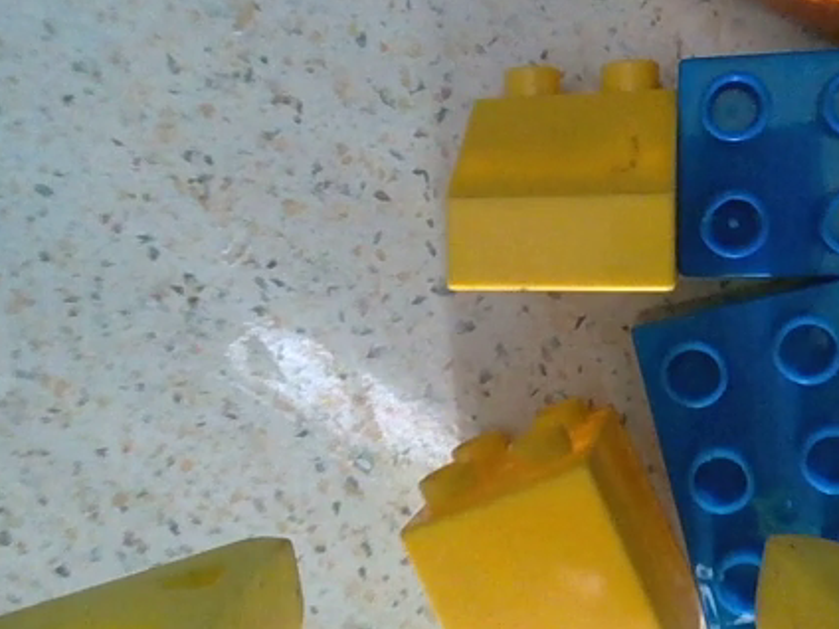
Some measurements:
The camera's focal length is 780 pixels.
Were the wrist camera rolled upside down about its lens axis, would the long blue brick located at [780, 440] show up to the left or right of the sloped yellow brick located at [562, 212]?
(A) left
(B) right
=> A
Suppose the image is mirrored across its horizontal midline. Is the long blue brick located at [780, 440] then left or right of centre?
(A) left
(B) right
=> B
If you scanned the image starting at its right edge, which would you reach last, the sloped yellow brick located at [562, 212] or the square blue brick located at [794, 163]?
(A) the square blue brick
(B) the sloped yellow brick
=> B
